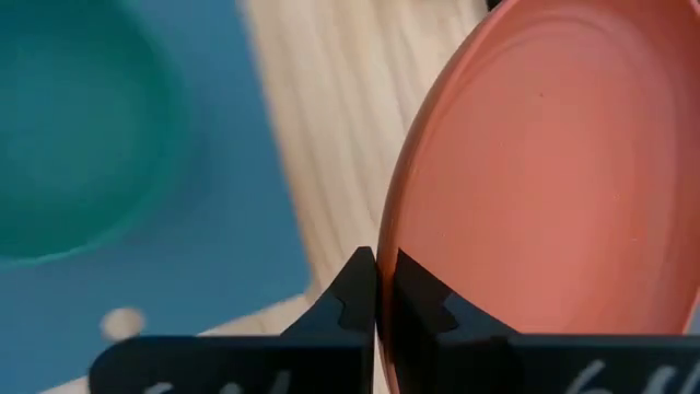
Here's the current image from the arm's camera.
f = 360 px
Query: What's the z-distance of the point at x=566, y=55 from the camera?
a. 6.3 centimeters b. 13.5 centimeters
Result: b.
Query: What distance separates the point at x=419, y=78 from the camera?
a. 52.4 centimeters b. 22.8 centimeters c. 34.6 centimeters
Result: c.
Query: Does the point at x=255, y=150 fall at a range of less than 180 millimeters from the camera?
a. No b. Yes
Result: a.
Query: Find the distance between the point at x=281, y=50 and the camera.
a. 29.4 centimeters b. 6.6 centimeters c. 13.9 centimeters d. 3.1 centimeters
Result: a.
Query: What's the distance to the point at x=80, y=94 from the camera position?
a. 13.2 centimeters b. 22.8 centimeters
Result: b.
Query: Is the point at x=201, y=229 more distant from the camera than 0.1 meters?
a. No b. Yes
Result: b.
